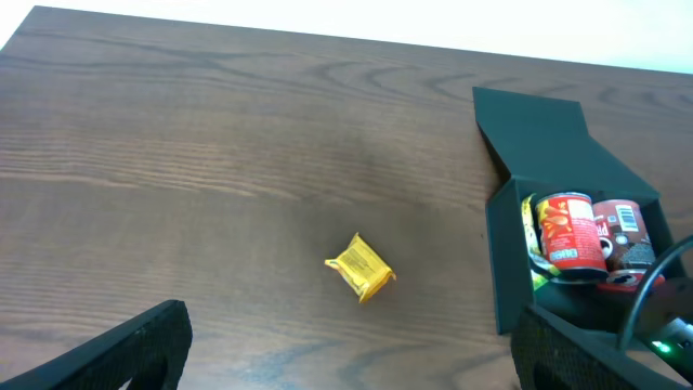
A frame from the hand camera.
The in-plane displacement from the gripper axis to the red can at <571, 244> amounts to 27 cm to the right and 17 cm down.
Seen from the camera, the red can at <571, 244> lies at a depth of 42 cm.
